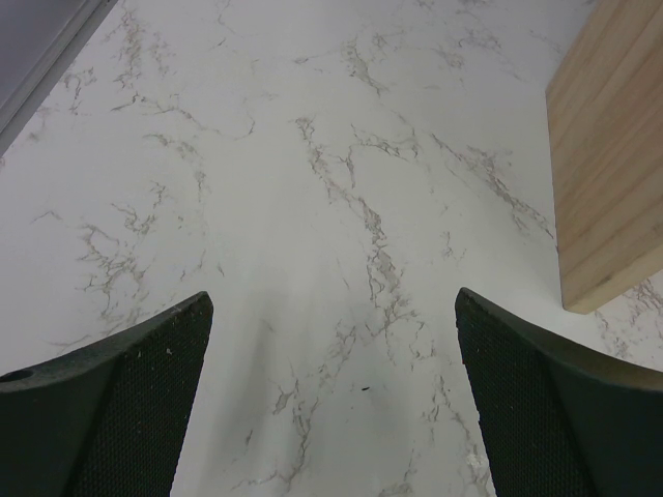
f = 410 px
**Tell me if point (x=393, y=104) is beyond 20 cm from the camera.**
yes

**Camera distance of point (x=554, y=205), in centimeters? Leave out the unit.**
27.1

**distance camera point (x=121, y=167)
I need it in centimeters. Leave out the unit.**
27.2

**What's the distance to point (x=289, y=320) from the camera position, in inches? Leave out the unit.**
8.8

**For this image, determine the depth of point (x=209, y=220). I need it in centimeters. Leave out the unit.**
25.4

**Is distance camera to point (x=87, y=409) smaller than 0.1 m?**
yes

